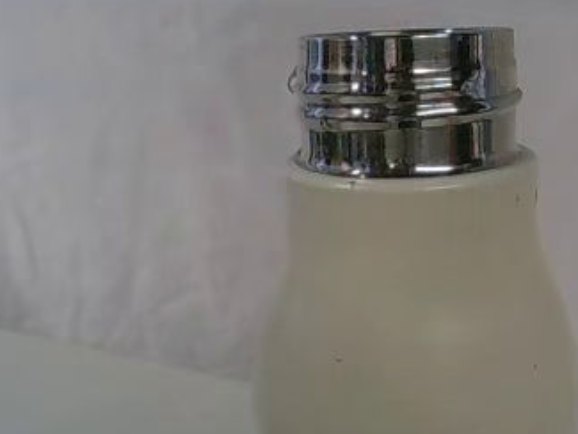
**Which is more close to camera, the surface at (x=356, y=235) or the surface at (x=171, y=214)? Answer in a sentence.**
That would be the surface at (x=356, y=235).

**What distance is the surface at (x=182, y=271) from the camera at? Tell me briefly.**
Maybe 629 mm.

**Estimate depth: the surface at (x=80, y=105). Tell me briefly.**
Depth: 643 mm.

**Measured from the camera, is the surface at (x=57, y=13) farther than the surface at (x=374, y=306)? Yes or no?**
Yes

